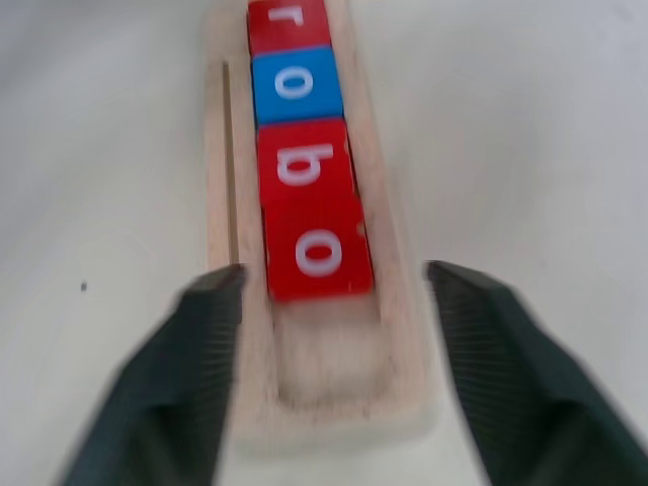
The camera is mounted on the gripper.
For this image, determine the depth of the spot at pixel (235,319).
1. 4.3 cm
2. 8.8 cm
2
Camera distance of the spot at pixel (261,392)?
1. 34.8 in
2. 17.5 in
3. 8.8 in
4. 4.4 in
4
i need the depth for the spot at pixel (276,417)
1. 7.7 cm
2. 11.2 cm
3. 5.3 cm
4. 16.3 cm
2
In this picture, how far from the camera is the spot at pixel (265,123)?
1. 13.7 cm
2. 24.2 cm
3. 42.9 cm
1
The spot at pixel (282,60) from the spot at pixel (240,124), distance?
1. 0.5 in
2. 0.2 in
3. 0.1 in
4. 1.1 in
4
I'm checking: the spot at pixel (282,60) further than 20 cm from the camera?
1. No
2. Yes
1
